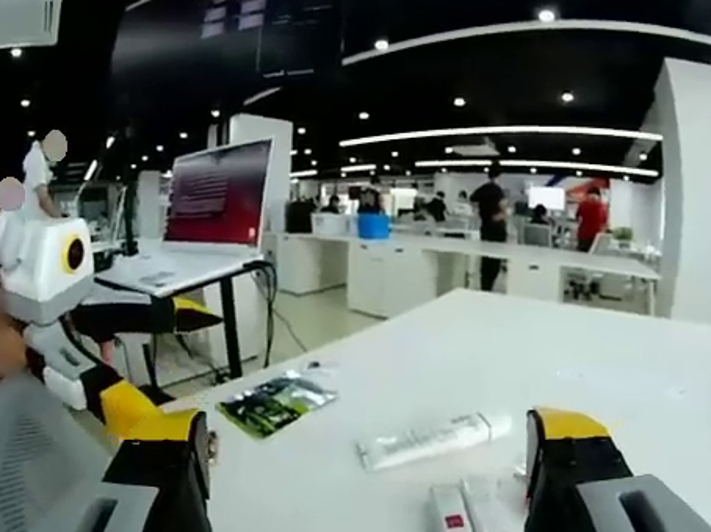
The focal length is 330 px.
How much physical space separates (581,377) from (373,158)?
5040 millimetres

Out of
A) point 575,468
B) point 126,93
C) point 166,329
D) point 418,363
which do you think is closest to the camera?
point 575,468

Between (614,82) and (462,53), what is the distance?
1.81 metres

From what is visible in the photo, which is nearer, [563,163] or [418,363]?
[418,363]

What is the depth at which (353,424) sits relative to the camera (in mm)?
400

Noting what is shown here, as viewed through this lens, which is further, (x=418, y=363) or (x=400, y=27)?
(x=400, y=27)

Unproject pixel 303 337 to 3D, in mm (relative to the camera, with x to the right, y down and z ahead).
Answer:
(-431, 582, 2651)

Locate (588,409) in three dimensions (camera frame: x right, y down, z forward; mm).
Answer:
(352, 218, 377)

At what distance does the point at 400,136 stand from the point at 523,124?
2.00 meters

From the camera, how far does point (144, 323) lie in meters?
0.24

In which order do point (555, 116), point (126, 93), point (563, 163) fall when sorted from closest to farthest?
point (126, 93) → point (555, 116) → point (563, 163)

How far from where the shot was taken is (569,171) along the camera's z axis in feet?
15.14

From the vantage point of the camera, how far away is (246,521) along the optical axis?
8.90 inches

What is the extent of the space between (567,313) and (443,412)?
68.3 cm

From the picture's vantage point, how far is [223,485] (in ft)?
0.88

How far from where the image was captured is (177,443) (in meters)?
0.08

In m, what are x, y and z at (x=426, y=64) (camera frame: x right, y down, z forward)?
(0.790, -2.294, 3.206)

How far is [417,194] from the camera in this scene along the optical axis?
5023 millimetres

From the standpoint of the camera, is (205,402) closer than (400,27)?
Yes

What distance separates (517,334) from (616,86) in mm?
3821

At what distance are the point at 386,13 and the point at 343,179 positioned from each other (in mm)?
3114

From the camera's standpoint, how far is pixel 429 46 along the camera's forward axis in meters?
2.77

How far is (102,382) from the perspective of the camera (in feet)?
0.45
